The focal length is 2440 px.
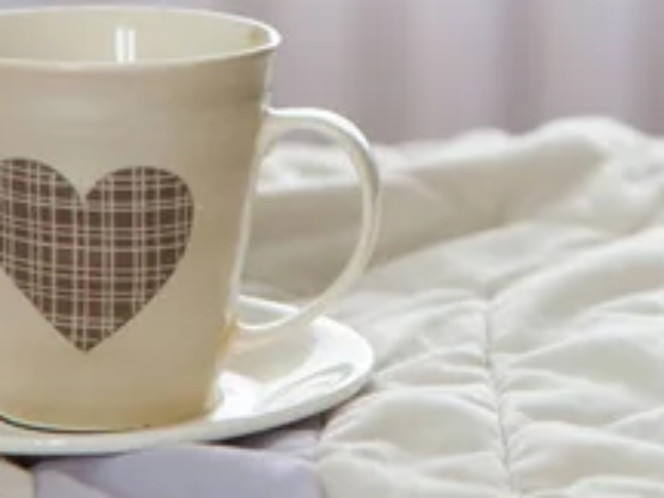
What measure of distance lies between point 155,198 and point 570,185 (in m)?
0.34

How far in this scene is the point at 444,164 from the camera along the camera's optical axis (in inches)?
40.7

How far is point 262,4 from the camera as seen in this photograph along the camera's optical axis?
190 centimetres

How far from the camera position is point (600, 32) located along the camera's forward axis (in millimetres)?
1887

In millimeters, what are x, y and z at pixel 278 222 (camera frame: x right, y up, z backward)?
(-21, 10, -974)

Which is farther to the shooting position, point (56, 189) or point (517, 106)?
point (517, 106)

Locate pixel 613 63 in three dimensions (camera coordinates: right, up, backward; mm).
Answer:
(219, 145, -1894)

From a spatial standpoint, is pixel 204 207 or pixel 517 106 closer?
pixel 204 207

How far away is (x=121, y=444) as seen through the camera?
0.73 metres

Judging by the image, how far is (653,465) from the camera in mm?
706

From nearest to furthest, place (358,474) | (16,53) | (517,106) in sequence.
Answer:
(358,474)
(16,53)
(517,106)

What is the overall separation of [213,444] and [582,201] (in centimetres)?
32

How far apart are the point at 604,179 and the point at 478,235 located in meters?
0.07

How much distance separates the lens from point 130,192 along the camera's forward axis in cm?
75

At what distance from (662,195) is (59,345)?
14.9 inches

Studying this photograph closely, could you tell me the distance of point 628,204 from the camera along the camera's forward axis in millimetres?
1019

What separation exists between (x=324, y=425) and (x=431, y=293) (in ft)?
0.54

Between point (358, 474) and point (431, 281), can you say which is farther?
point (431, 281)

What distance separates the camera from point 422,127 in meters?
1.91

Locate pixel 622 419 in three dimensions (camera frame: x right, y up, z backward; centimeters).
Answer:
(9, -5, -76)

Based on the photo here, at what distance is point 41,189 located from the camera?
744 millimetres

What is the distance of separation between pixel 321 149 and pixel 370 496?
0.51m

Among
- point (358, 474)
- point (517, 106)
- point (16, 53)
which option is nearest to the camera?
point (358, 474)
